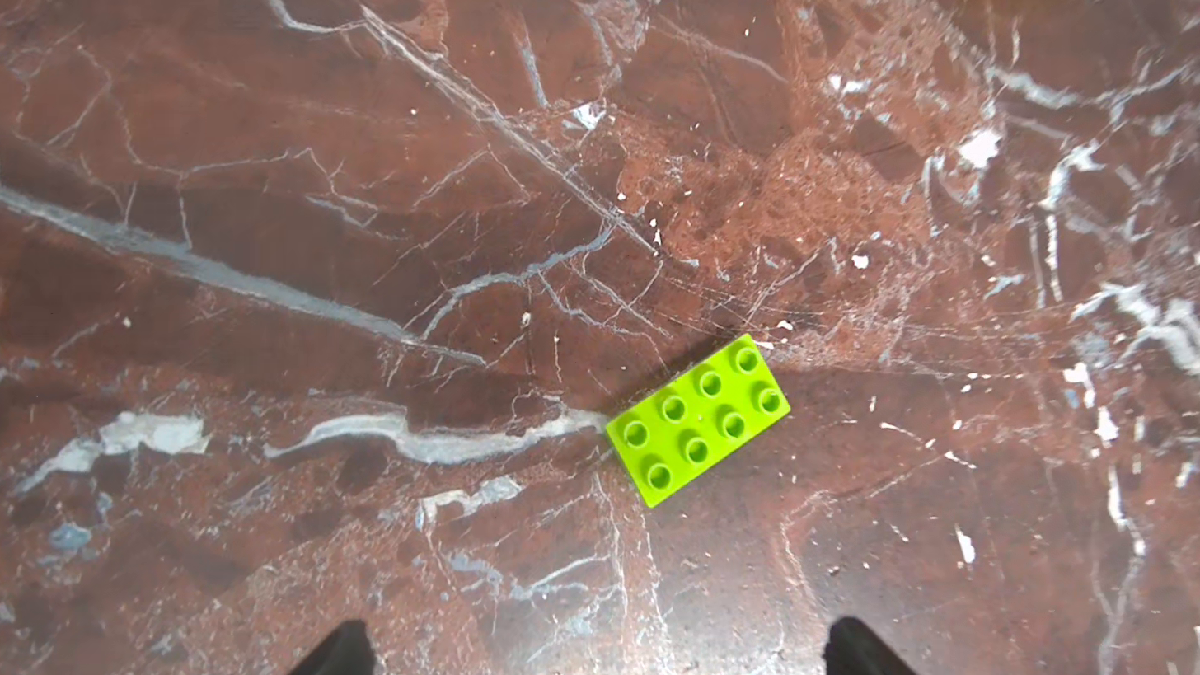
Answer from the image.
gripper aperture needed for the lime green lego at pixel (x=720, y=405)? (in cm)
3.1cm

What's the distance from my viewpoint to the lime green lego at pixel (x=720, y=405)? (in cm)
20.1cm

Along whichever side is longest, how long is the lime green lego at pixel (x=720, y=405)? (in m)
0.062m

